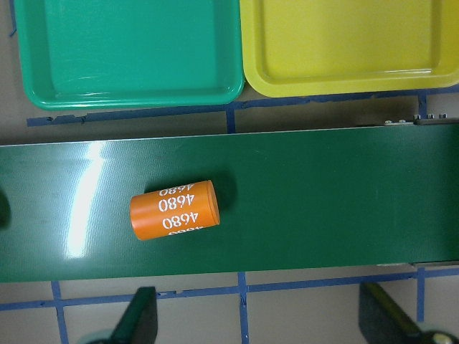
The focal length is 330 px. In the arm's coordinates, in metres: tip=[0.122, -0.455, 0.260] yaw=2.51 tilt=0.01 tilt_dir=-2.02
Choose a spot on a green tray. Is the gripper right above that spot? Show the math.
Green tray: pixel (136, 53)
Spot straight below the gripper: (243, 212)
Error right in the picture ≈ -0.123 m
Error up in the picture ≈ 0.183 m
Picture right, in the arm's axes = (cos(yaw), sin(yaw)) = (cos(2.51), sin(2.51)) = (-0.807, 0.590)
Picture up, in the arm's axes = (-sin(yaw), cos(yaw)) = (-0.590, -0.807)
Move = error right * picture right + error up * picture up = -0.123 * (-0.807, 0.590) + 0.183 * (-0.590, -0.807) = (-0.009, -0.220) m
Target = tip + move = (0.122, -0.455) + (-0.009, -0.220) = (0.113, -0.675) m
Length of the move = sqrt((-0.009)^2 + (-0.220)^2) = 0.220 m
Lined up (within 0.02 m)? 0.220 >= 0.02, so no
